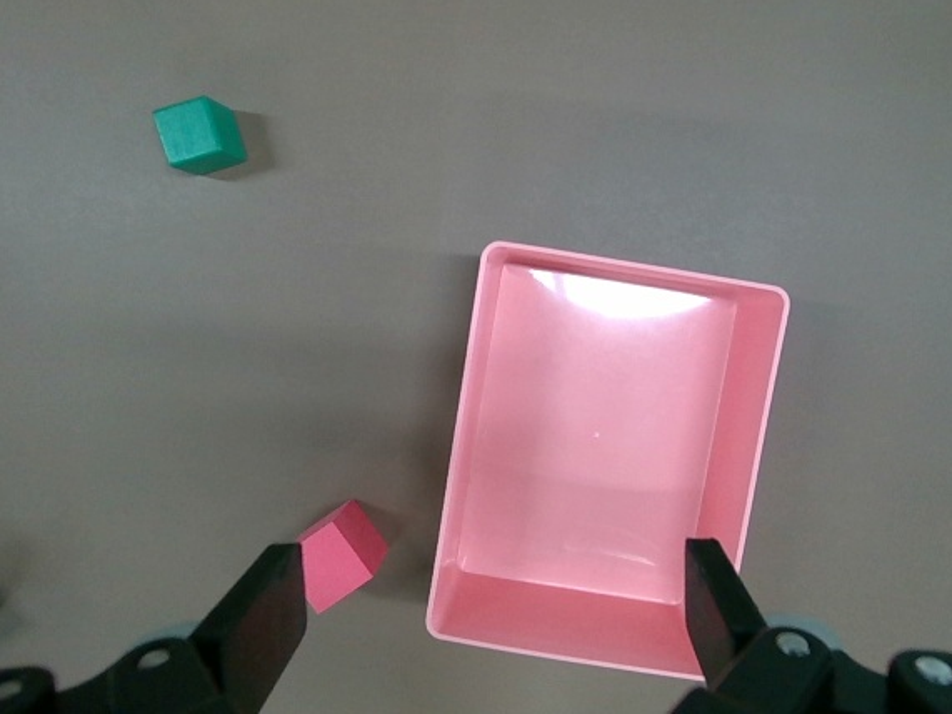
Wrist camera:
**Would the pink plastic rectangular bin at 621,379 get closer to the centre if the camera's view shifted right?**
Yes.

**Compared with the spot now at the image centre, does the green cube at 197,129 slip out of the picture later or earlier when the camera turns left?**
Later.

